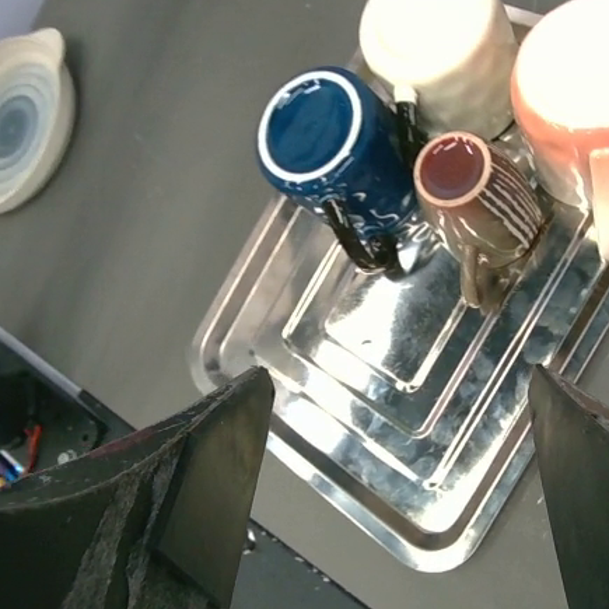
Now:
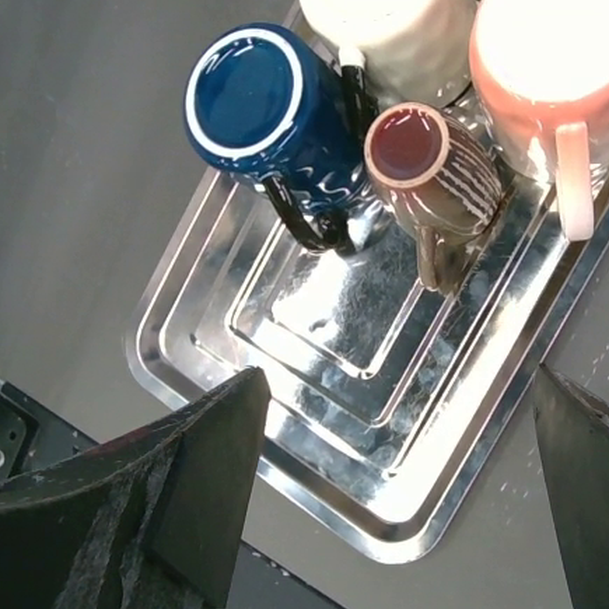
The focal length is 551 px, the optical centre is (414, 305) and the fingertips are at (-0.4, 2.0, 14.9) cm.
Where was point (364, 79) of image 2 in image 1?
[416, 114]
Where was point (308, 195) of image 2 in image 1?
[361, 219]
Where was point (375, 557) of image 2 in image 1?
[413, 566]
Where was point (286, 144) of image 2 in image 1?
[343, 171]
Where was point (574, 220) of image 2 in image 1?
out of view
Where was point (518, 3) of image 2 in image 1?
[555, 43]
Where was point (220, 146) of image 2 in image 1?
[286, 171]
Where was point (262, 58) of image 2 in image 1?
[327, 95]
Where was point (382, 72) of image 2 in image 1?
[432, 107]
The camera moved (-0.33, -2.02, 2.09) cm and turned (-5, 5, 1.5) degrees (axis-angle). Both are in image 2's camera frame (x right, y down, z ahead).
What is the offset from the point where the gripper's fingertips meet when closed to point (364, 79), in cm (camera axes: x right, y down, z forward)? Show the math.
Same point in image 1: (416, 114)
Lens distortion: small
With the camera's turn undone = (416, 114) rotated by (5, -5, -1.5) degrees = (361, 58)
Parallax in y = 58 - 79 = -21 px
Pixels from centre = 58 - 305 = -247 px
Depth = (focal length · move down - pixels from centre · move ahead) / parallax = (551 · (-2.02) - (-247) · 2.09) / (-21) = (-1113.02 - (-516.23)) / (-21) = -596.79 / (-21) = 28.4 cm
Right of the camera = (x - centre x) · depth / focal length = (364 - 414) · 28.4 / 551 = -2.6 cm
Down from the camera = (y - centre y) · depth / focal length = (79 - 305) · 28.4 / 551 = -11.6 cm
Offset = (right, down, depth) - fingertips = (-2.6, -11.6, 28.4) - (-0.4, 2.0, 14.9) = (-2.2, -13.6, 13.5) cm
Would closing now pinch that exact spot? no
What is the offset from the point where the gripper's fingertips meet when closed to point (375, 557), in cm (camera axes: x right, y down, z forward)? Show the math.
Same point in image 1: (413, 566)
Lens distortion: small
With the camera's turn undone = (413, 566) rotated by (5, -5, -1.5) degrees = (372, 511)
Parallax in y = 511 - 557 = -46 px
Pixels from centre = 511 - 305 = 206 px
Depth = (focal length · move down - pixels from centre · move ahead) / parallax = (551 · (-2.02) - 206 · 2.09) / (-46) = (-1113.02 - 430.54) / (-46) = -1543.56 / (-46) = 33.6 cm
Right of the camera ≈ -2.4 cm
Down from the camera ≈ 15.5 cm
Offset = (right, down, depth) - fingertips = (-2.4, 15.5, 33.6) - (-0.4, 2.0, 14.9) = (-2.0, 13.5, 18.7) cm
Would closing now pinch that exact spot? no
